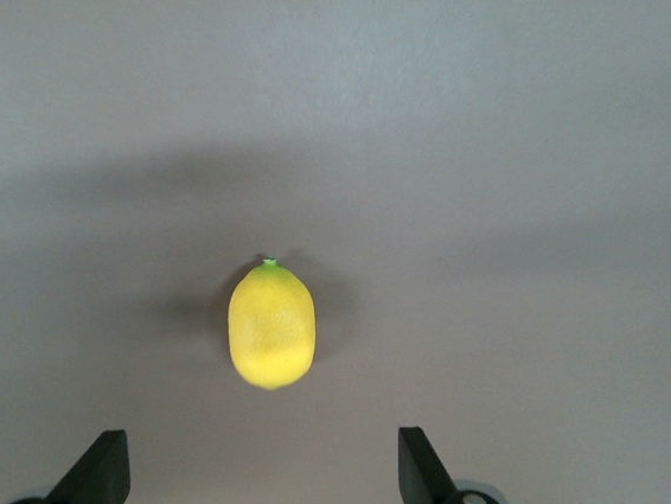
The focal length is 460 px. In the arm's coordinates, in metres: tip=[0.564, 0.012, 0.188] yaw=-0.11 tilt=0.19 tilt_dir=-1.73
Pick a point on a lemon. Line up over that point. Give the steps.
Lemon: pixel (272, 313)
Going straight down, the gripper lands at: (277, 298)
Offset right in the picture: about -0.004 m
Offset up in the picture: about -0.009 m
Picture right, in the arm's axes = (cos(yaw), sin(yaw)) = (cos(-0.11), sin(-0.11)) = (0.994, -0.110)
Picture up, in the arm's axes = (-sin(yaw), cos(yaw)) = (0.110, 0.994)
Move = offset right * picture right + offset up * picture up = -0.004 * (0.994, -0.110) + (-0.009) * (0.110, 0.994) = (-0.005, -0.009) m
Target = tip + move = (0.564, 0.012) + (-0.005, -0.009) = (0.559, 0.003) m
Length of the move = sqrt((-0.005)^2 + (-0.009)^2) = 0.010 m
Already lined up (within 0.02 m)? 0.010 < 0.02, so yes
